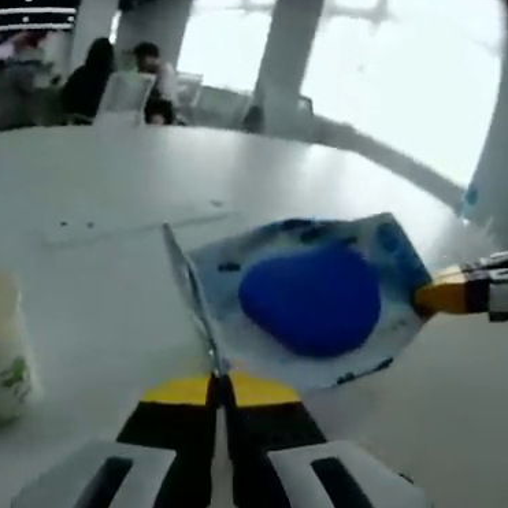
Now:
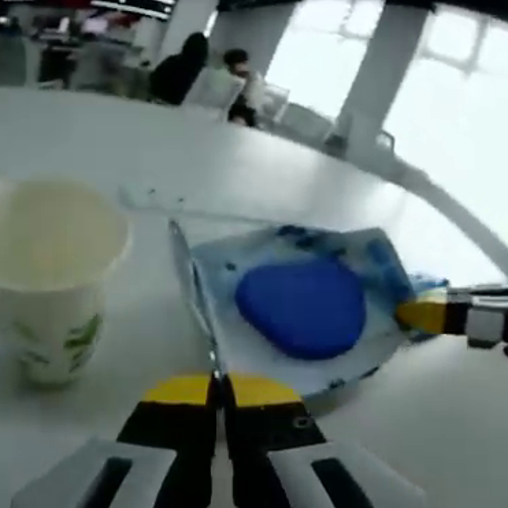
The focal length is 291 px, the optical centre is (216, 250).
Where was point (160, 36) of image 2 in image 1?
[68, 46]
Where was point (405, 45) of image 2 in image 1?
[311, 7]
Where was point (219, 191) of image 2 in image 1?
[127, 205]
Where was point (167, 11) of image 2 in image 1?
[71, 21]
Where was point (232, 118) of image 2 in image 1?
[149, 118]
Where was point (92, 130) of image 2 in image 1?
[6, 175]
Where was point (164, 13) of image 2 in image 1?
[69, 22]
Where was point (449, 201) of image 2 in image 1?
[380, 148]
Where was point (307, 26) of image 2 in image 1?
[209, 7]
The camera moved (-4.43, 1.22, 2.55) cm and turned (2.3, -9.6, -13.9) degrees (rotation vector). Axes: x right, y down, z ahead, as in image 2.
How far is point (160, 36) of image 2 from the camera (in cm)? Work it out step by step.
Same point in image 1: (68, 46)
Lens distortion: too large to triangulate
Estimated depth ~ 417.6 cm
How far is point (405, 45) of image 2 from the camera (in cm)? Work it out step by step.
Same point in image 1: (311, 7)
Lens distortion: too large to triangulate
Estimated depth ~ 178.2 cm
